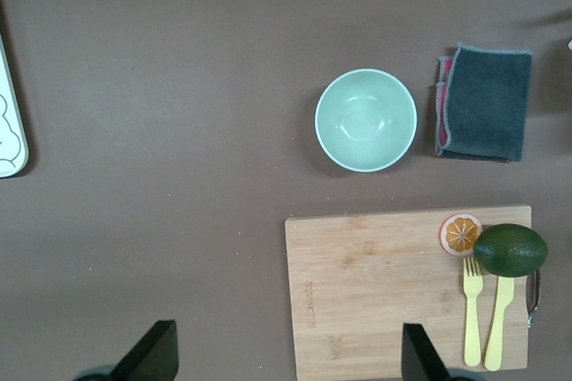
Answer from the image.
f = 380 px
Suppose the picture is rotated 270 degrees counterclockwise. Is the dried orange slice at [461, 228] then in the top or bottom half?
bottom
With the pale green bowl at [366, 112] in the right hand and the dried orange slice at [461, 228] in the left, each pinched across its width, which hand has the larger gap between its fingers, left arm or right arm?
right arm
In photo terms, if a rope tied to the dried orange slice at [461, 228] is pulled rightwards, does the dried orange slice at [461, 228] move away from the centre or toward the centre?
away from the centre
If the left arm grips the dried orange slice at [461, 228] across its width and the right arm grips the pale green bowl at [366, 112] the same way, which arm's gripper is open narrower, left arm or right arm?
left arm
